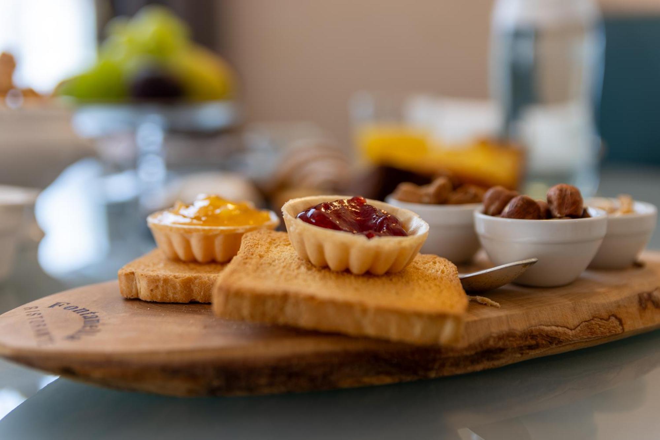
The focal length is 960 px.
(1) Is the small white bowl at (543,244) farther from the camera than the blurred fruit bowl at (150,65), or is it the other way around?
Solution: blurred fruit bowl
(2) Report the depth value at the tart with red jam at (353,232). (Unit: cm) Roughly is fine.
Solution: 41
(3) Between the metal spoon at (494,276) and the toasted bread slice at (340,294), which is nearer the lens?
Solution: toasted bread slice
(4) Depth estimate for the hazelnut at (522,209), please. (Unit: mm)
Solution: 455
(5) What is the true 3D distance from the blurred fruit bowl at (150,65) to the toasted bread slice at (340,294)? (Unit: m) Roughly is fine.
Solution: 0.64
